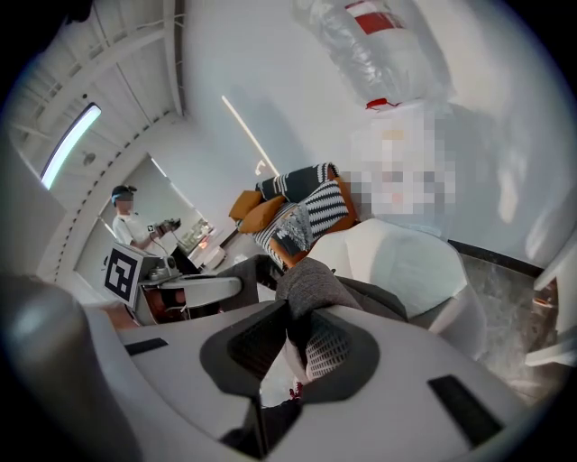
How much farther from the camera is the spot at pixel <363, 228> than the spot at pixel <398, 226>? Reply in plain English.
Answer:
The additional distance from the camera to the spot at pixel <363, 228>, beyond the spot at pixel <398, 226>, is 10.5 centimeters.
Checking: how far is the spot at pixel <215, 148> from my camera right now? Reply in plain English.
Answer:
From the viewpoint of this photo, the spot at pixel <215, 148> is 206.3 centimeters away.
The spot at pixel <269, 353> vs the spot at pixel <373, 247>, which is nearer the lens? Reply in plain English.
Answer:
In the depth comparison of the spot at pixel <269, 353> and the spot at pixel <373, 247>, the closer one is the spot at pixel <269, 353>.
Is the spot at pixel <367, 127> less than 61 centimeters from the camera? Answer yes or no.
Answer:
yes
